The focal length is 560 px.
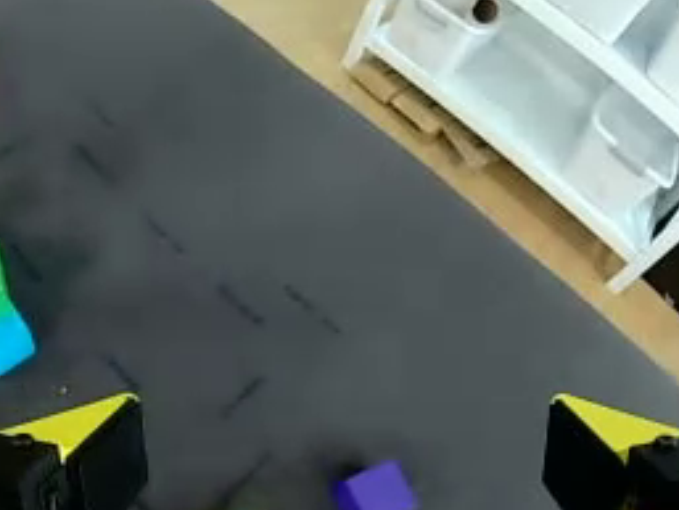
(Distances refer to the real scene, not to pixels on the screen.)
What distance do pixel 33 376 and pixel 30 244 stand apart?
0.086m

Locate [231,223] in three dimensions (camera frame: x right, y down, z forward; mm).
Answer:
(-73, -21, 372)

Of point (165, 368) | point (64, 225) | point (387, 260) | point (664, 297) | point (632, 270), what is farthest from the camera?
point (664, 297)

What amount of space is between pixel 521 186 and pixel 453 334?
146.5cm

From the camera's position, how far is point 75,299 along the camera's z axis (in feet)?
0.991

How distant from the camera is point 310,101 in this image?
1.534 ft

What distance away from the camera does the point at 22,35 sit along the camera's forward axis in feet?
1.303

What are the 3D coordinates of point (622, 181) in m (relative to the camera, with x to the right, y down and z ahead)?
(0.802, -0.200, 1.434)

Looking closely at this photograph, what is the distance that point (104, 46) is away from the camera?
42.3 centimetres

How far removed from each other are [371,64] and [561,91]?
700mm

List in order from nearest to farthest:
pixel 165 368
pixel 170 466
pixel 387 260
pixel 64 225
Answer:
1. pixel 170 466
2. pixel 165 368
3. pixel 64 225
4. pixel 387 260

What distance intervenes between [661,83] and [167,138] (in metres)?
1.314

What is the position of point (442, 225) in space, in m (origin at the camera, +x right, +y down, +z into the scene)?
(0.081, -0.023, 0.437)

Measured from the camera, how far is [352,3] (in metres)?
2.024

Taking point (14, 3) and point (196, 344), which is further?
point (14, 3)

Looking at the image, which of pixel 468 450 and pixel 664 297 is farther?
pixel 664 297

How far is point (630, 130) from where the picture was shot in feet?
4.942

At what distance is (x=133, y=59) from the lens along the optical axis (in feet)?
1.395

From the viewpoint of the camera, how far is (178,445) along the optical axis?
0.915ft

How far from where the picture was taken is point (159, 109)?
1.330 feet

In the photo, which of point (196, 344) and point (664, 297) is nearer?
point (196, 344)

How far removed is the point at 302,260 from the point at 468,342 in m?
0.129

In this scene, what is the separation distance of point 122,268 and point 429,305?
0.680ft
